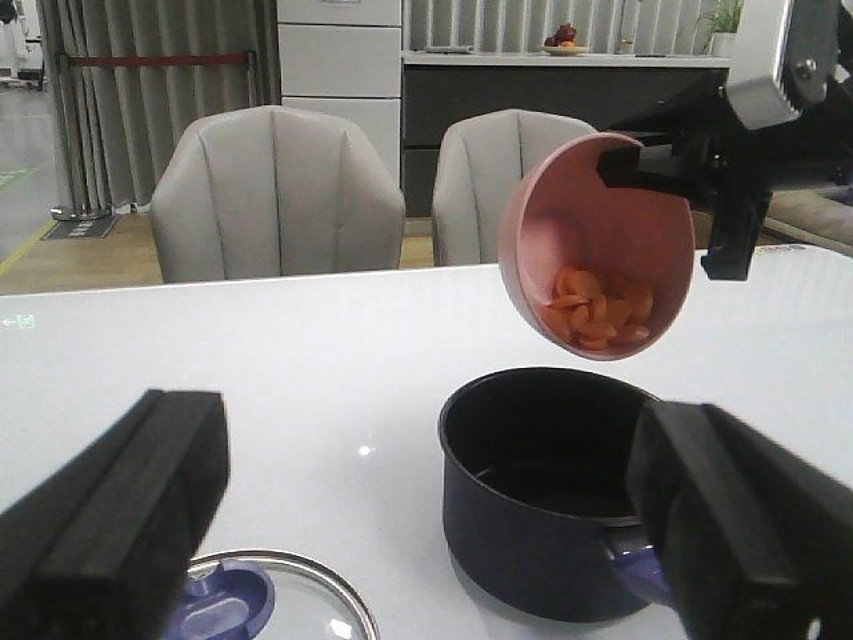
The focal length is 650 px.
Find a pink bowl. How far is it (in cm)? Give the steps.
Position in the image: (564, 219)
Endpoints: (531, 169), (663, 331)
Span in pixels = sqrt((663 - 531)^2 + (331 - 169)^2) = 209 px
Actual span: about 12.9 cm
Distance = focal length * actual span / span in pixels = 650 * 12.9 / 209 = 40.1 cm
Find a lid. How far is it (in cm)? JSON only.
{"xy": [241, 594], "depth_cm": 35.0}
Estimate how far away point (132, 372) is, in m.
0.655
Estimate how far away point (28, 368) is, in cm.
65.6
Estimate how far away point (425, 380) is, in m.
0.659
